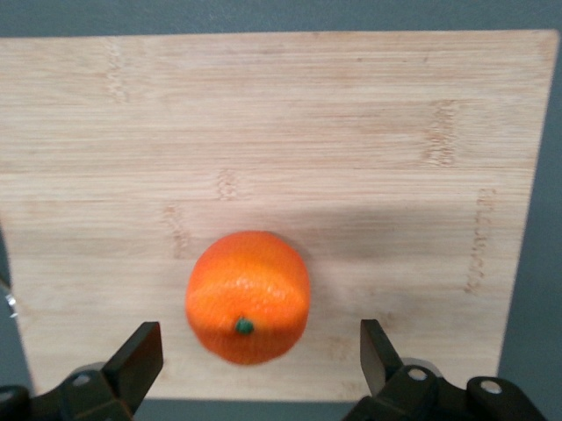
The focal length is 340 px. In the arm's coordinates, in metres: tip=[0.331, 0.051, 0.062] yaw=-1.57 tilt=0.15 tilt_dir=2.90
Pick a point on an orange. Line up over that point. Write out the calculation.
Orange: pixel (248, 287)
Where the gripper would land: (262, 340)
Gap right in the picture ≈ -0.005 m
Gap up in the picture ≈ 0.027 m
Picture right, in the arm's axes = (cos(yaw), sin(yaw)) = (cos(-1.57), sin(-1.57)) = (0.001, -1.000)
Picture up, in the arm's axes = (-sin(yaw), cos(yaw)) = (1.000, 0.001)
Move = gap right × picture right + gap up × picture up = -0.005 × (0.001, -1.000) + 0.027 × (1.000, 0.001) = (0.027, 0.005) m
New position = tip + move = (0.331, 0.051) + (0.027, 0.005) = (0.358, 0.056) m
Distance to move = √(0.027² + 0.005²) = 0.027 m
Already lined up (within 0.02 m)? 0.027 ≥ 0.02, so no
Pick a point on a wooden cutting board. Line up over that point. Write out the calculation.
Wooden cutting board: pixel (381, 149)
Where the gripper would land: (262, 340)
Gap right in the picture ≈ 0.066 m
Gap up in the picture ≈ 0.088 m
Picture right, in the arm's axes = (cos(yaw), sin(yaw)) = (cos(-1.57), sin(-1.57)) = (0.001, -1.000)
Picture up, in the arm's axes = (-sin(yaw), cos(yaw)) = (1.000, 0.001)
Move = gap right × picture right + gap up × picture up = 0.066 × (0.001, -1.000) + 0.088 × (1.000, 0.001) = (0.088, -0.066) m
New position = tip + move = (0.331, 0.051) + (0.088, -0.066) = (0.419, -0.015) m
Distance to move = √(0.088² + (-0.066)²) = 0.110 m
Already lined up (within 0.02 m)? 0.110 ≥ 0.02, so no
